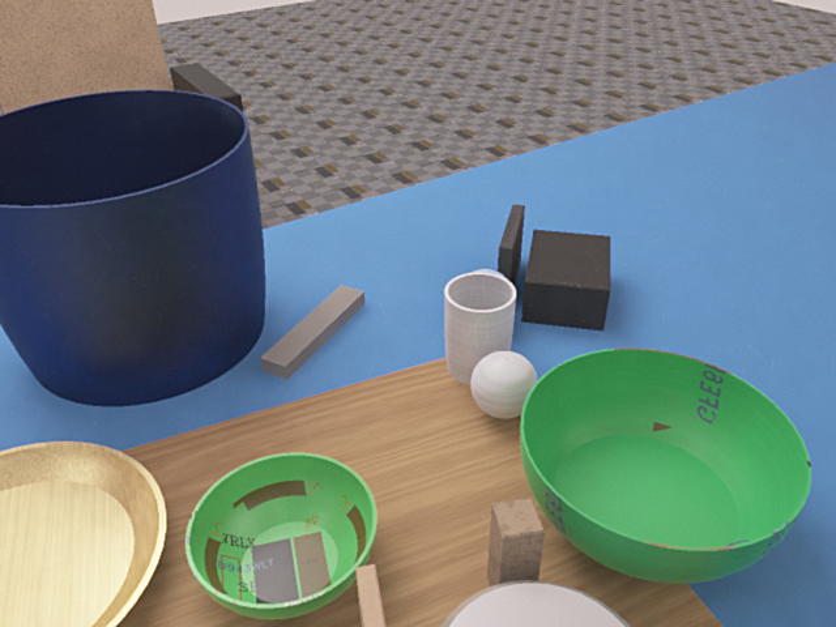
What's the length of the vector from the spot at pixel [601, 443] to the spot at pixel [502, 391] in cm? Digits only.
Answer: 5.9
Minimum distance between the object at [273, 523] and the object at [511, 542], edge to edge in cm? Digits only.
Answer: 4.9
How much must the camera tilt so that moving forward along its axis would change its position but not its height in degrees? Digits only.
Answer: 36
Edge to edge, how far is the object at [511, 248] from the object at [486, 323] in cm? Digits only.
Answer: 4.9
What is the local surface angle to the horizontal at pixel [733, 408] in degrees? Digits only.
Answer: 78
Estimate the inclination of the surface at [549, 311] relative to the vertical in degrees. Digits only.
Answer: 0
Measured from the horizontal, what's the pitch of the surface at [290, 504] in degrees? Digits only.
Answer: 41
